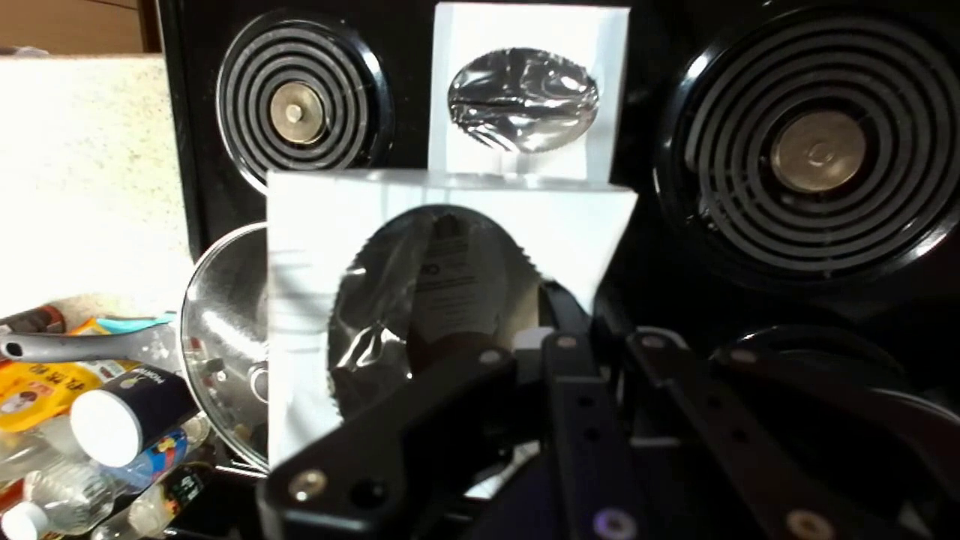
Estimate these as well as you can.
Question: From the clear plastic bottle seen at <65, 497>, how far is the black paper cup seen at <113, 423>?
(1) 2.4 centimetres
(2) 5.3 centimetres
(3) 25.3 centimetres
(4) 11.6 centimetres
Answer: 4

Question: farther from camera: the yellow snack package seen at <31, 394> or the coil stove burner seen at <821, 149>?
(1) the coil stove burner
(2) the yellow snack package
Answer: 2

